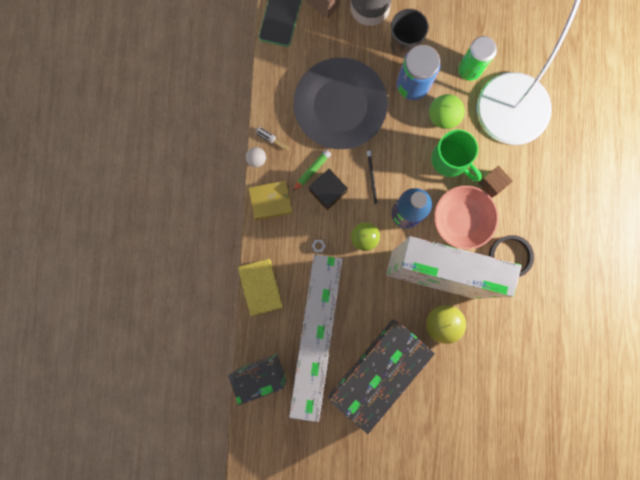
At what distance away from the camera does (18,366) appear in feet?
7.412

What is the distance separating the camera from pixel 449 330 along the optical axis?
55.69 inches

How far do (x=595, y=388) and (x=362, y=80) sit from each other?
828mm

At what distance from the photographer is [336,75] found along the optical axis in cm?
153.4

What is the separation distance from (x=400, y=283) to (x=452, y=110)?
38.2 cm

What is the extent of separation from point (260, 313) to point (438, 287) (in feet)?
1.226

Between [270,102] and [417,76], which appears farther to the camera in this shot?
[270,102]

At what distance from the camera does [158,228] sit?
230.2cm

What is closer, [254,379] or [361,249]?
[254,379]

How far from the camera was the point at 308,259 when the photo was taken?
1.502 metres

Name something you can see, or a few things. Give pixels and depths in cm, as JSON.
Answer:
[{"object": "sponge", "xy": [260, 287], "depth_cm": 146.1}, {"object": "bowl", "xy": [466, 217], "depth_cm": 150.7}]

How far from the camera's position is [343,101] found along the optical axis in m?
1.531

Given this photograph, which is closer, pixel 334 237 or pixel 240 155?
pixel 334 237

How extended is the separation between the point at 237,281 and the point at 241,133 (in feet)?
1.624

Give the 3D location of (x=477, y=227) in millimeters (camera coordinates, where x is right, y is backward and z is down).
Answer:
(340, -1504, -27)

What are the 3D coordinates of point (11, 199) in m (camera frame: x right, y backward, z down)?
(-1.023, -2.312, -0.134)

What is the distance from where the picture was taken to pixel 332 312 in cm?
129.8

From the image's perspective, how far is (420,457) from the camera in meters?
1.462
